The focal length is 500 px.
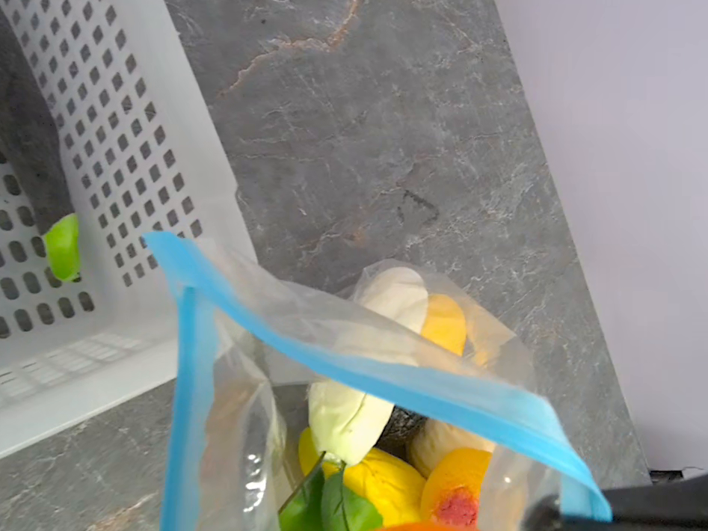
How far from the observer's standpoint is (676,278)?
0.538m

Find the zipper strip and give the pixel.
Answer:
[386,383]

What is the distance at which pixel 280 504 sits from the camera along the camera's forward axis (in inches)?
10.86

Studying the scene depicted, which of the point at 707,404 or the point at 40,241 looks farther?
the point at 707,404

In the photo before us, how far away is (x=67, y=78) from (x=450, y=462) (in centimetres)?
28.3

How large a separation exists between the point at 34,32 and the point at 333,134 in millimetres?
199

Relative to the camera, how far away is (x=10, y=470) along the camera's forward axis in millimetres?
254

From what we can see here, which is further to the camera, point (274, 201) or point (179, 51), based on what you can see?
point (274, 201)

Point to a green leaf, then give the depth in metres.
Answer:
[308,530], 0.253 metres

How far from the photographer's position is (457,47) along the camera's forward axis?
541mm

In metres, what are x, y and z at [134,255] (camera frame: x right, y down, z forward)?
(-0.105, -0.002, 0.264)

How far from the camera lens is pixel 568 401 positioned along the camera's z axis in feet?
1.644

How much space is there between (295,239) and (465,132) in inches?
9.20

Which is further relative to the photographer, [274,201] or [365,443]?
[274,201]

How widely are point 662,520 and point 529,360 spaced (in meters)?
0.398

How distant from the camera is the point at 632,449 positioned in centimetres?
54.5

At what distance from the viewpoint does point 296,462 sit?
1.000 ft

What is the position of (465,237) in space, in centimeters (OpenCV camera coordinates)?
(10.8, -2.2, 47.5)

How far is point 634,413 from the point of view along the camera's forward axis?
59.5 cm
